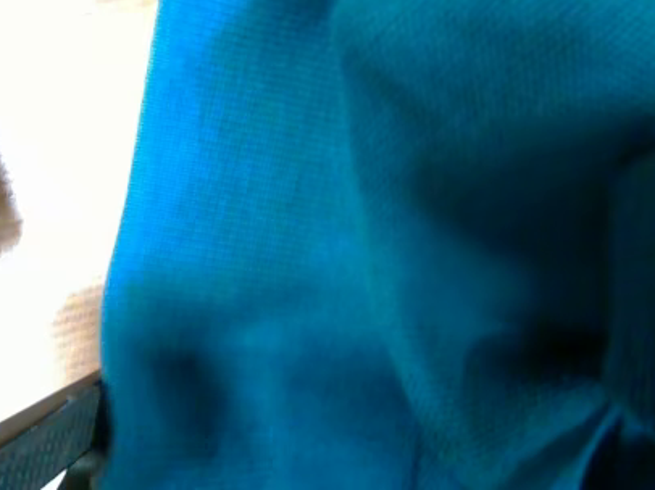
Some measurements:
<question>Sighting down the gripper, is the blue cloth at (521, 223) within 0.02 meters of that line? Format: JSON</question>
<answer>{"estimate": false}</answer>
